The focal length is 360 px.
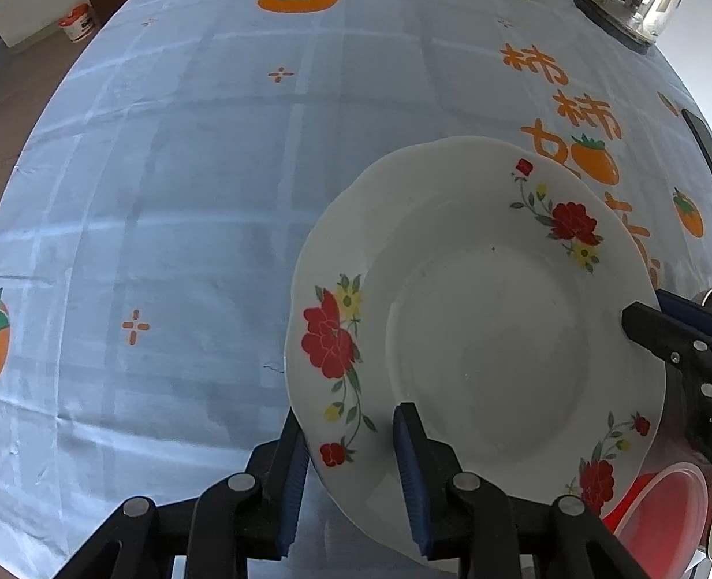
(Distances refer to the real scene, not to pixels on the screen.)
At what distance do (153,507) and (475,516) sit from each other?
72 mm

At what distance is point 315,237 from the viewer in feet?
0.389

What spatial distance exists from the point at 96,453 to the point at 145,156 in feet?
0.694

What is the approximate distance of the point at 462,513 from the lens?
6.4 cm

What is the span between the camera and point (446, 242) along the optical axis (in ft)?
0.471

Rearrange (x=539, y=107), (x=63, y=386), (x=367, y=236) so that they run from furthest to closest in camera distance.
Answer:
(x=539, y=107) > (x=63, y=386) > (x=367, y=236)

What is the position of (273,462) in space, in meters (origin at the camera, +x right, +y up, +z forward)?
(-0.021, -0.044, 0.082)

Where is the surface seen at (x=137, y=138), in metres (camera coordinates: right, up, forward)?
(-0.172, 0.125, 0.226)

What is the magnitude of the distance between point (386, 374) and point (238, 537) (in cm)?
8.2

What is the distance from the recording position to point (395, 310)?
136 mm

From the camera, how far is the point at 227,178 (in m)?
0.216

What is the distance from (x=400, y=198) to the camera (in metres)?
0.131

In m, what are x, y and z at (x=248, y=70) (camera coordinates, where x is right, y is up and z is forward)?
(-0.089, 0.188, 0.250)

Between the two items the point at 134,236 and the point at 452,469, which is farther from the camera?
the point at 134,236

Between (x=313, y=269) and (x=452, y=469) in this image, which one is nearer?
(x=452, y=469)

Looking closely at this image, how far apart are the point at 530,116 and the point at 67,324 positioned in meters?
0.392

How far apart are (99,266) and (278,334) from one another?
0.138m

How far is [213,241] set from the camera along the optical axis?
0.203 m

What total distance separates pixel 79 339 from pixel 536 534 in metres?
0.254

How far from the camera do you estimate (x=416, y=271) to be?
0.140m

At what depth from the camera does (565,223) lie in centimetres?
14.5

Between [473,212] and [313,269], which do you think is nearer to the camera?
[313,269]

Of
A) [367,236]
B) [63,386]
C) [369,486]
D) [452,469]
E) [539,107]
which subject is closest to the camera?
[452,469]
